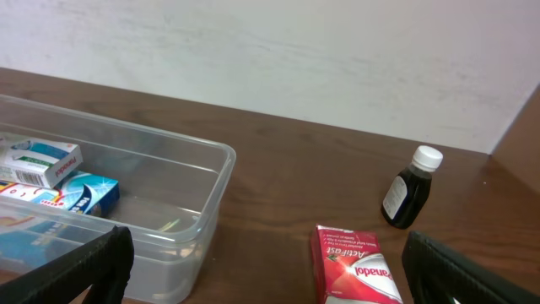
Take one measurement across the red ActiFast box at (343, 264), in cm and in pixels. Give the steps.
True size ~ 6.9 cm
Endpoints: (314, 264), (386, 264)
Size in the image = 386 - 314 = 72 px
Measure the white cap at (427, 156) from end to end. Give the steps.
True size ~ 2.9 cm
Endpoints: (422, 169), (432, 147)
Size in the image = sqrt((432 - 422)**2 + (169 - 147)**2) = 24 px
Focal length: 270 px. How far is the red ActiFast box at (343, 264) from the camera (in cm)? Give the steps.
Distance = focal length * true size / size in the image = 270 * 6.9 / 72 = 25.9 cm
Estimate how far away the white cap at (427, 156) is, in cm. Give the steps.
Distance = focal length * true size / size in the image = 270 * 2.9 / 24 = 32.6 cm
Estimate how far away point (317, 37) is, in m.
0.531
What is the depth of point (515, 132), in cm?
59.3
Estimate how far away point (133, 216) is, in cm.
30.3
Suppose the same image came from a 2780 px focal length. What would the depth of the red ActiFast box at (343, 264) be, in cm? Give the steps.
Distance = focal length * true size / size in the image = 2780 * 6.9 / 72 = 266.4 cm
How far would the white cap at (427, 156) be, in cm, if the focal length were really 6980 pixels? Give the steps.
Distance = focal length * true size / size in the image = 6980 * 2.9 / 24 = 843.4 cm
